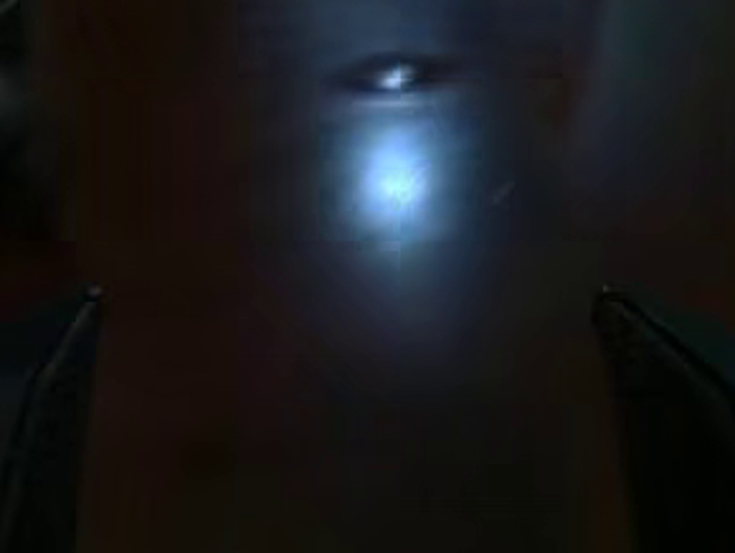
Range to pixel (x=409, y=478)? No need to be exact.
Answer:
21 centimetres.
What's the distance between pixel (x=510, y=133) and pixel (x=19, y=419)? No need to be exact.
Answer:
25 centimetres.
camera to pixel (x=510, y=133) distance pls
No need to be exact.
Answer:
32 centimetres.
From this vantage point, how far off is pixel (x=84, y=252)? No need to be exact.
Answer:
27 centimetres.
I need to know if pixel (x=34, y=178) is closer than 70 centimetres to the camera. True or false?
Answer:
True.
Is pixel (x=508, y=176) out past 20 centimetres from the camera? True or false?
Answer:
True.
